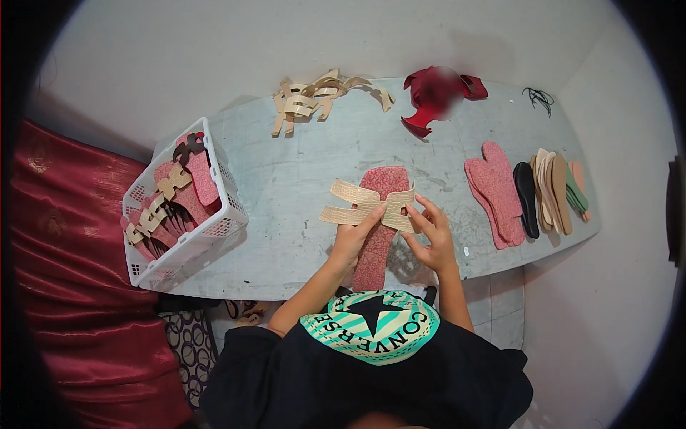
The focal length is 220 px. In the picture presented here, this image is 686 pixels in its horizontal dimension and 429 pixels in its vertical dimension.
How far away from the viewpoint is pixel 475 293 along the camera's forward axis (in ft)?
3.75

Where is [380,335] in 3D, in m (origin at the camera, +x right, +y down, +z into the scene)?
(0.038, 0.150, 0.236)

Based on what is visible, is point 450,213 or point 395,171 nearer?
point 395,171

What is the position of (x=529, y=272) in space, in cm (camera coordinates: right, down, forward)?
(125.0, 41.6, 109.0)

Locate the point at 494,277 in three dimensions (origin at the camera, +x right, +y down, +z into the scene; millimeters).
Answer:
(919, 416, 1122)

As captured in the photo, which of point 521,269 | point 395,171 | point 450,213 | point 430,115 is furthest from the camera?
point 521,269

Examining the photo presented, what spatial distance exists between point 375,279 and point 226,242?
43.7 cm

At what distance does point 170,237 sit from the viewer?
1.593 ft

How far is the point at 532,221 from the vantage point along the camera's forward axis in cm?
47.9

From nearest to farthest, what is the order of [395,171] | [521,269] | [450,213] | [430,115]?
[395,171] < [450,213] < [430,115] < [521,269]

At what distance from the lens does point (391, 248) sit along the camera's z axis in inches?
20.72

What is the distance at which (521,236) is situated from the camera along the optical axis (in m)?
0.49

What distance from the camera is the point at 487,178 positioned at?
1.724ft

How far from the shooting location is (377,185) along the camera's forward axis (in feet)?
1.04

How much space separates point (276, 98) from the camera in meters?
0.67

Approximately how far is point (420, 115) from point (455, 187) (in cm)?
25.2

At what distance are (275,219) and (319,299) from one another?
303mm

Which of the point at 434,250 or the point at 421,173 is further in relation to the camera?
the point at 421,173

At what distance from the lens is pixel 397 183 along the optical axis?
31.6 cm

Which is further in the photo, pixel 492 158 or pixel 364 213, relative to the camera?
pixel 492 158

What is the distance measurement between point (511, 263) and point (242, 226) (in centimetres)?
77.1

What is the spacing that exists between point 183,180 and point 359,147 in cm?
49.5

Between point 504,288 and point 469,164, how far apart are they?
1090 millimetres
